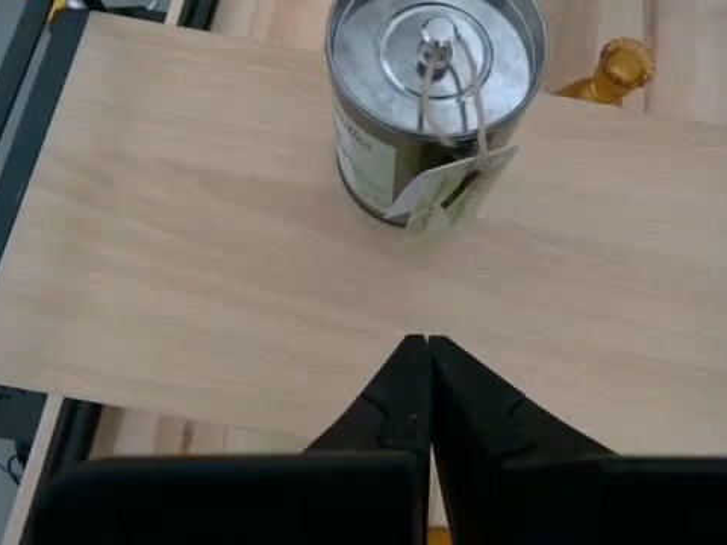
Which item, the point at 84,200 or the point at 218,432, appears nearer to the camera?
the point at 84,200

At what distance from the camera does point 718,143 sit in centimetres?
25.1

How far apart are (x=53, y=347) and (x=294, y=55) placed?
186 mm

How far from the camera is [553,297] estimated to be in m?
0.233

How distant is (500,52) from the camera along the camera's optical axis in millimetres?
163

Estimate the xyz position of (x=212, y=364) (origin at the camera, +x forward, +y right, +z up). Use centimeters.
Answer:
(22.7, -6.9, -4.2)

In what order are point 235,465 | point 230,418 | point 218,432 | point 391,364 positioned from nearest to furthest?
point 235,465, point 391,364, point 230,418, point 218,432

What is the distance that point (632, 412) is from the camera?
22.1cm

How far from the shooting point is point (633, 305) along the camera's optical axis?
23.2 cm

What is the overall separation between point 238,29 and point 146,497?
1.531 ft

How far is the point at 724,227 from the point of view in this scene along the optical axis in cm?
24.1

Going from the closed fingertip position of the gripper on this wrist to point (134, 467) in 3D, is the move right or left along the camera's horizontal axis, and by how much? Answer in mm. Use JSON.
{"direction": "left", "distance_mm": 31}

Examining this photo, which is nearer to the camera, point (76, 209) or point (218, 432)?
point (76, 209)

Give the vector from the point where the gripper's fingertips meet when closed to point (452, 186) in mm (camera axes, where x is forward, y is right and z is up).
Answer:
(55, 15, 49)

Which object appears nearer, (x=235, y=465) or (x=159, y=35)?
(x=235, y=465)

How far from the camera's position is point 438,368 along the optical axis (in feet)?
0.281

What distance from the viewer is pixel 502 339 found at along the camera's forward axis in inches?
9.01

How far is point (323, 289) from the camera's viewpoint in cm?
23.5

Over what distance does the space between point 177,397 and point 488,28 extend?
0.197 metres

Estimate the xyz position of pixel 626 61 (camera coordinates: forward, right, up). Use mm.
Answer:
(329, 182, 146)

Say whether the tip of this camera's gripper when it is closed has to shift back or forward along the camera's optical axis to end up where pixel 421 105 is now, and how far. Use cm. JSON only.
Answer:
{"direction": "forward", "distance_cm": 5.1}

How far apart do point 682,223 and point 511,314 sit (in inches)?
4.04

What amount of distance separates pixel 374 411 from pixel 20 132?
24.2 cm

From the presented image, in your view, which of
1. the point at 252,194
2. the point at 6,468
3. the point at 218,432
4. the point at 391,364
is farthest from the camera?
the point at 6,468

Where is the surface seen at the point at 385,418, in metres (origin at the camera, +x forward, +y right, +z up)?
(0.067, 0.003, -0.020)

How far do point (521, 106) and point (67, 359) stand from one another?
219 millimetres

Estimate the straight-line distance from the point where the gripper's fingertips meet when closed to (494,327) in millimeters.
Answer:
130
